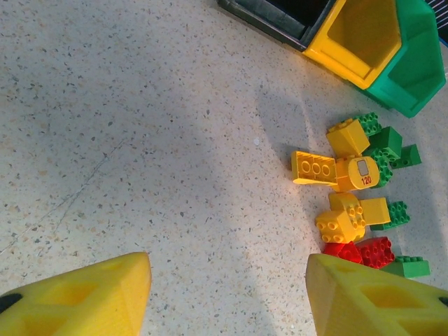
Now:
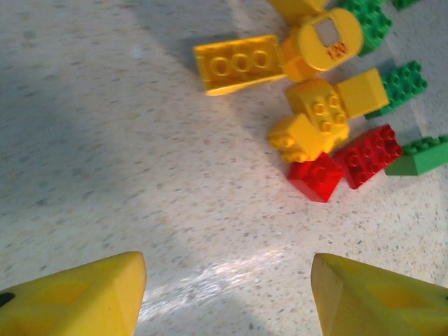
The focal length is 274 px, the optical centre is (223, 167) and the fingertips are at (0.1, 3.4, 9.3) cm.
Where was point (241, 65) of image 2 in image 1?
[315, 170]
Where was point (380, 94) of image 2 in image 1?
[386, 215]
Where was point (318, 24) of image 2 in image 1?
[358, 161]
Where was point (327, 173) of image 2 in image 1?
[351, 256]
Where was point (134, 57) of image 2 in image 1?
[255, 144]
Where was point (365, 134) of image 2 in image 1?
[372, 239]
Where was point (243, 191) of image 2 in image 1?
[295, 252]
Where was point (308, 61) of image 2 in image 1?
[351, 181]
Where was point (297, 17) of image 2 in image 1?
[346, 154]
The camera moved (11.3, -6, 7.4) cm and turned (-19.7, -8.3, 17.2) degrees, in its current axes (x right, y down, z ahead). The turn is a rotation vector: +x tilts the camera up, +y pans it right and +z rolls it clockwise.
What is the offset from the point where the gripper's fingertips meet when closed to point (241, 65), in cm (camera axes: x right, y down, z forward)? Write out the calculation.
Match in image 1: (315, 170)
Lens distortion: small
Without the rotation = (315, 170) rotated by (19.7, 8.3, -17.2) degrees = (352, 31)
Disparity in x = 352 - 241 = 111 px
Pixels from centre = 352 - 223 = 129 px
Depth = (focal length × move right - pixels from centre × move ahead) / disparity = (274 × 11.3 - 129 × 7.4) / 111 = (3096.2 - 954.6) / 111 = 2141.6 / 111 = 19.3 cm
Right of the camera = (x - centre x) × depth / focal length = (241 - 223) × 19.3 / 274 = 1.3 cm
Down from the camera = (y - centre y) × depth / focal length = (65 - 167) × 19.3 / 274 = -7.2 cm
From the fingertips = (right, down, depth) - fingertips = (1.3, -7.2, 19.3) - (0.1, 3.4, 9.3) = (1.2, -10.6, 10.0) cm
Between the fingers? no
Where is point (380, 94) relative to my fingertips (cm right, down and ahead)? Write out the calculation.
Match in image 1: (386, 215)
Lens distortion: small
Without the rotation = (386, 215) rotated by (19.7, 8.3, -17.2) degrees = (445, 56)
Disparity in x = 445 - 380 = 65 px
Pixels from centre = 445 - 223 = 222 px
Depth = (focal length × move right - pixels from centre × move ahead) / disparity = (274 × 11.3 - 222 × 7.4) / 65 = (3096.2 - 1642.8) / 65 = 1453.4 / 65 = 22.4 cm
Right of the camera ≈ 12.9 cm
Down from the camera ≈ -6.1 cm
From the fingertips = (right, down, depth) - fingertips = (12.9, -6.1, 22.4) - (0.1, 3.4, 9.3) = (12.8, -9.5, 13.1) cm
Between the fingers? no
